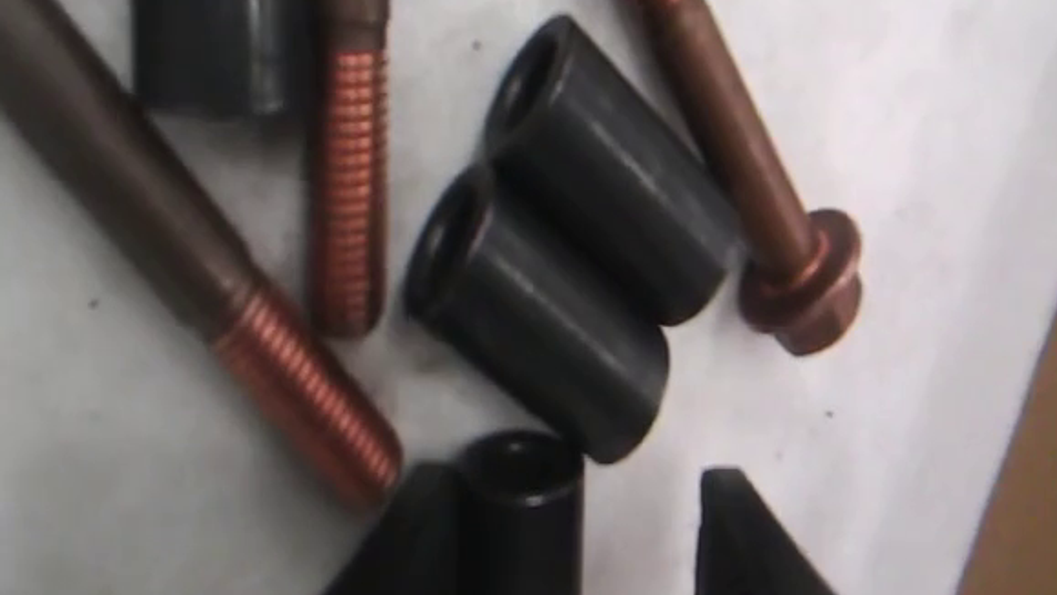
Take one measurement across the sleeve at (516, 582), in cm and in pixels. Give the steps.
True size ≈ 1.5 cm
Opposite edges: (457, 582), (579, 584)
Apparent size = √((579 - 457)² + (584 - 582)²) = 122 px
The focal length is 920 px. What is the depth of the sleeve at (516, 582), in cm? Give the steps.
Distance = focal length · true size / apparent size = 920 · 1.5 / 122 = 11.3 cm
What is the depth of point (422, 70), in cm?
11.0
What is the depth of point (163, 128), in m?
0.098
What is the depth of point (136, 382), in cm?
10.5
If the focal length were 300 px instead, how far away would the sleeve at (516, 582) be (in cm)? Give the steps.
Distance = focal length · true size / apparent size = 300 · 1.5 / 122 = 3.7 cm
